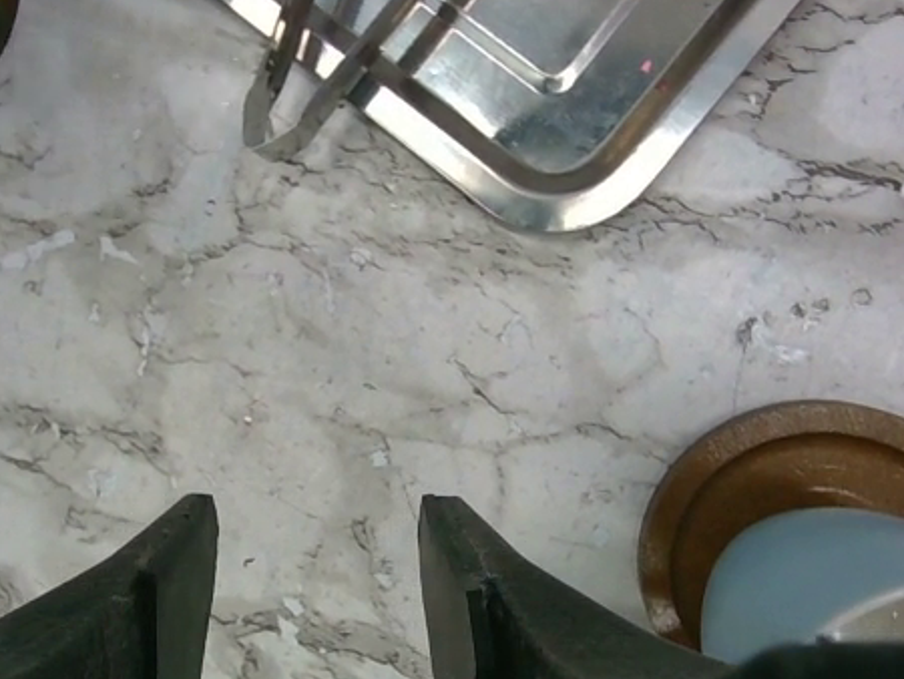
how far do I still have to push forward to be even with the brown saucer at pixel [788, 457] 6.5 cm
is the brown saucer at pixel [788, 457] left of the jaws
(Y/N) N
